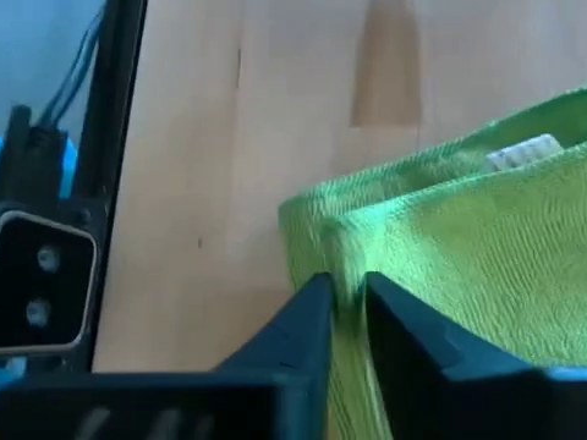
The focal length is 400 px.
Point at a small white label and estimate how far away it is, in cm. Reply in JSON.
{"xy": [541, 147], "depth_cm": 13.6}
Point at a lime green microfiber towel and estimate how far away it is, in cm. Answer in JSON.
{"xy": [543, 248], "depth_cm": 12.8}
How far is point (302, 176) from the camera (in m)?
0.173
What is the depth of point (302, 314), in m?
0.078
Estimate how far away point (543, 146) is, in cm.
13.7
